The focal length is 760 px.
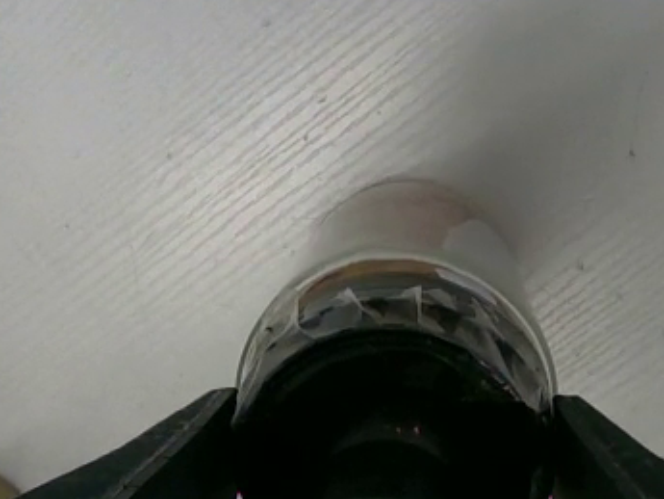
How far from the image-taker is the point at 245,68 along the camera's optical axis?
0.22m

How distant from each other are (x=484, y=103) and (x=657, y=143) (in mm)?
50

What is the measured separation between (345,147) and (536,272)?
6.6 centimetres

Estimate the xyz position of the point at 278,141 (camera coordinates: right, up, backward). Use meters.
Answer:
(-0.015, 0.030, -0.223)

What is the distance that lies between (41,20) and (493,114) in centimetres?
12.9

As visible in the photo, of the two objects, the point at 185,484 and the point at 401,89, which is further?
the point at 401,89

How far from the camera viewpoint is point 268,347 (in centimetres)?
12.6

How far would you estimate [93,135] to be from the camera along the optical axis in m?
0.23

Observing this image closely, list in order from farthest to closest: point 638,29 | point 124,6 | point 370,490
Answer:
point 124,6, point 638,29, point 370,490

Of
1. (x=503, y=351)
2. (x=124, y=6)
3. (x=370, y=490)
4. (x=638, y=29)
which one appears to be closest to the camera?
(x=370, y=490)

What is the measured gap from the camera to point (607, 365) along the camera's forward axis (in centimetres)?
22.1

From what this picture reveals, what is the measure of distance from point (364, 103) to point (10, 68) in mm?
101

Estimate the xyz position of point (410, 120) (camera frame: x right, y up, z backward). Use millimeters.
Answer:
(23, 36, -215)

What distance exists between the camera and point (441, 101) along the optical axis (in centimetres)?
21.3

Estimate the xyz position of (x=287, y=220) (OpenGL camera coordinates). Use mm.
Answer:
(-12, 8, -227)

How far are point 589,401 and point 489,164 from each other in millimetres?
80

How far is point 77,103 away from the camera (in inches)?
9.03

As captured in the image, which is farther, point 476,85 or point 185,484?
point 476,85

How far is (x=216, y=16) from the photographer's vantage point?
0.714ft

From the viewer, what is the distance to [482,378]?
0.11 metres

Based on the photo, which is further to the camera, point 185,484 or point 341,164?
point 341,164

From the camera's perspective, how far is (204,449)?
12.0 centimetres
